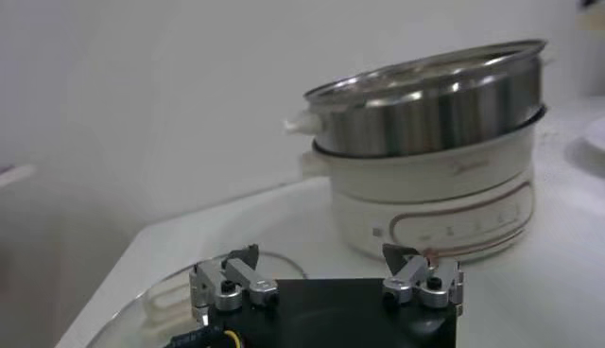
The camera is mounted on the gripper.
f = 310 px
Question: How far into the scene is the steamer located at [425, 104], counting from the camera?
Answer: Close to 11.7 inches.

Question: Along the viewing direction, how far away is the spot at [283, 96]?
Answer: Looks like 27.5 inches.

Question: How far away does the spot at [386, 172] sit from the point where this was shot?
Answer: The depth is 13.5 inches.

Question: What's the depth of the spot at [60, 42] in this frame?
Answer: The camera is 23.5 inches from the spot at [60, 42].

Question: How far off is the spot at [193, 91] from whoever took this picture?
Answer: Looks like 26.1 inches.

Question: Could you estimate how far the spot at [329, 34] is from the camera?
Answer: That's 26.6 inches.

